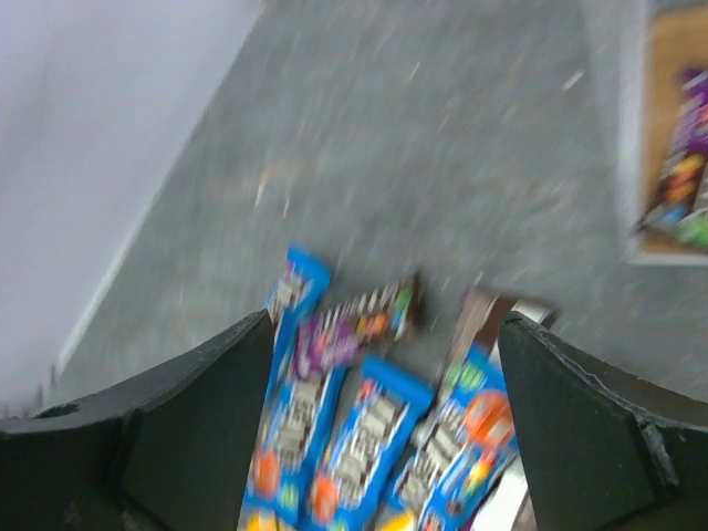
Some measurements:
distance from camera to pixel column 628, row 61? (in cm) 35.2 cm
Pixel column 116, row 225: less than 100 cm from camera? yes
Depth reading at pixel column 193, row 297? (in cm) 52.2 cm
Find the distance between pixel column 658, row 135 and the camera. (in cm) 30.8 cm
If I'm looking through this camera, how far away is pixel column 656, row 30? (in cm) 33.7 cm
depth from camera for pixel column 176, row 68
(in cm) 69.0 cm
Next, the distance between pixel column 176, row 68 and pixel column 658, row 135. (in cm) 62.4 cm
